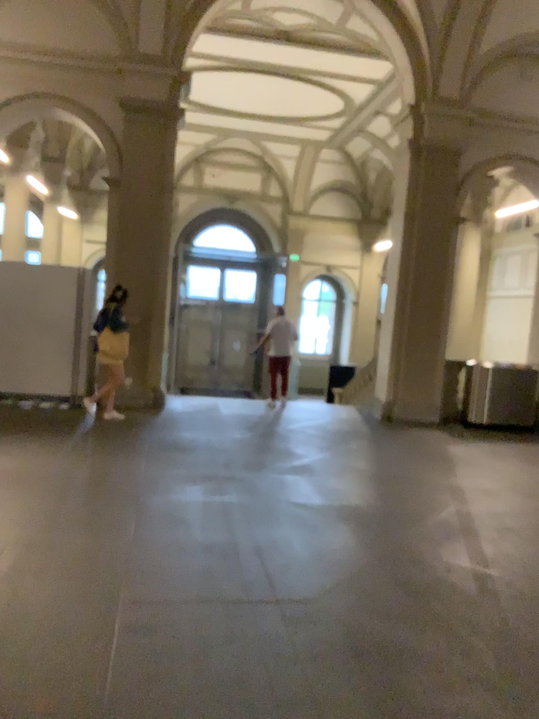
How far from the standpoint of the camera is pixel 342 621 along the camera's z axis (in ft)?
10.0

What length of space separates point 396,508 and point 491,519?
0.75 m

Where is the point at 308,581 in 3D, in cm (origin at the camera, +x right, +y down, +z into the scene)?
(22, 128, 347)

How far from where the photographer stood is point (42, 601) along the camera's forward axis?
3.01 meters

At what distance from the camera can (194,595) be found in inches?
126

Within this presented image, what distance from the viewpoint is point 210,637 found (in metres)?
2.81

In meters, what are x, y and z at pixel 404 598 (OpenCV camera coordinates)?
(0.74, 1.33, 3.35)

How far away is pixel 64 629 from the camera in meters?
2.78

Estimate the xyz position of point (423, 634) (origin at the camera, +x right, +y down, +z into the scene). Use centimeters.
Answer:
(75, 136, 298)

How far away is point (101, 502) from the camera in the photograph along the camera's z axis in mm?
4445

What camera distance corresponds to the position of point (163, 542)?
386 centimetres

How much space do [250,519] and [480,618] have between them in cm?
173

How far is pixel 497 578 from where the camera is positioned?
3.71 metres

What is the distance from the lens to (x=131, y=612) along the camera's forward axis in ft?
9.75
